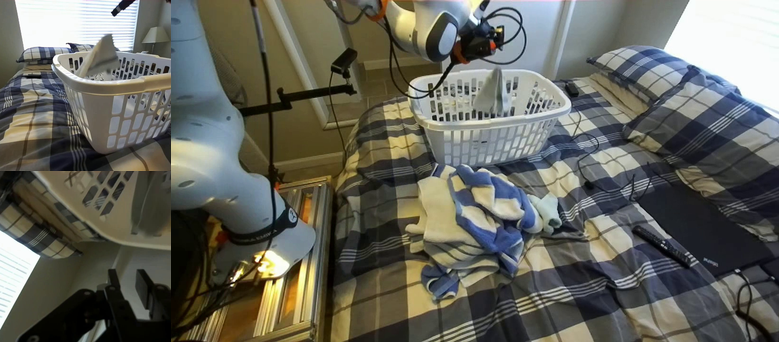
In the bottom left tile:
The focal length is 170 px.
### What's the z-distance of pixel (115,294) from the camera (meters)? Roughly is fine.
0.12 meters

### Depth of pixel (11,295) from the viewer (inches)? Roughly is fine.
50 inches

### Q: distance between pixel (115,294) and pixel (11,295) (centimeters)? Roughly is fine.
131 centimeters

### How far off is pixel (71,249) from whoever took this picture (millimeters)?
1284 millimeters

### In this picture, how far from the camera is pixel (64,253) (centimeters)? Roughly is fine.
126 centimeters

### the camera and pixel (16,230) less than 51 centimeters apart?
No

